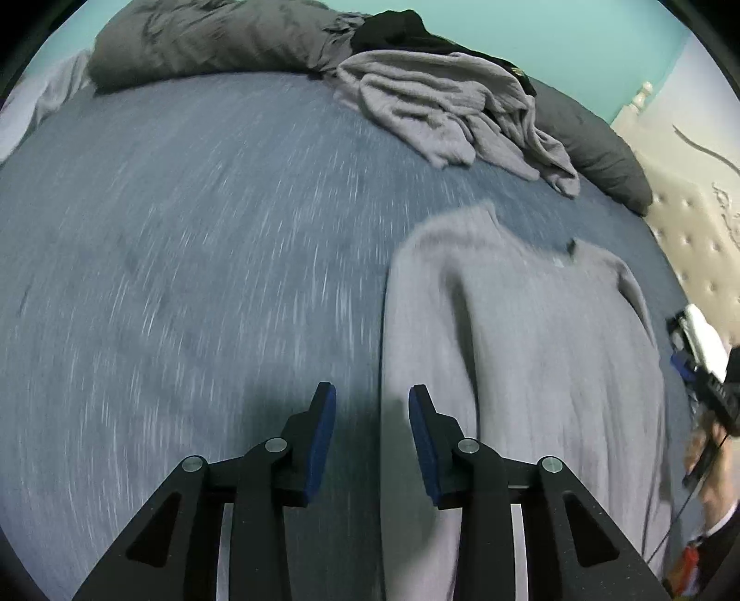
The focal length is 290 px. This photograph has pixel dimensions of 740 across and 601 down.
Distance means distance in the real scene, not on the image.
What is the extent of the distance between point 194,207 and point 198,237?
1.59 inches

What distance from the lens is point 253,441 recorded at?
0.144 m

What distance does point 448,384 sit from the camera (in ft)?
0.603

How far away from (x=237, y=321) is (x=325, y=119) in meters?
0.323

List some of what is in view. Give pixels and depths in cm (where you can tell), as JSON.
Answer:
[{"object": "grey shirt", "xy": [531, 346]}, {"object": "bed", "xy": [184, 230], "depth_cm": 19.4}]

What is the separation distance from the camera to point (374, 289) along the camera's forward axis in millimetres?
219

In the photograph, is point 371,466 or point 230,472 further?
point 371,466

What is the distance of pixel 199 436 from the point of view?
0.443 ft

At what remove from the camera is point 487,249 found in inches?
10.51

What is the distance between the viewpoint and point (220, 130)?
267mm

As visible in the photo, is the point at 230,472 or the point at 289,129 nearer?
the point at 230,472

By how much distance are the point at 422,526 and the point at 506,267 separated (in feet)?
0.782

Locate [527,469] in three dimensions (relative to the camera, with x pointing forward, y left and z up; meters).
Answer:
(0.068, -0.048, -0.047)

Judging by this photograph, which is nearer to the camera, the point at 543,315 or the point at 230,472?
the point at 230,472

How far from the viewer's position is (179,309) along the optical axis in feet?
0.543

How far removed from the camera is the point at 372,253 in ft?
0.777

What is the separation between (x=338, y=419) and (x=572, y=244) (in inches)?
18.37

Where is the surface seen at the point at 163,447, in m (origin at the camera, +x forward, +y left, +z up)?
(0.123, 0.124, -0.080)
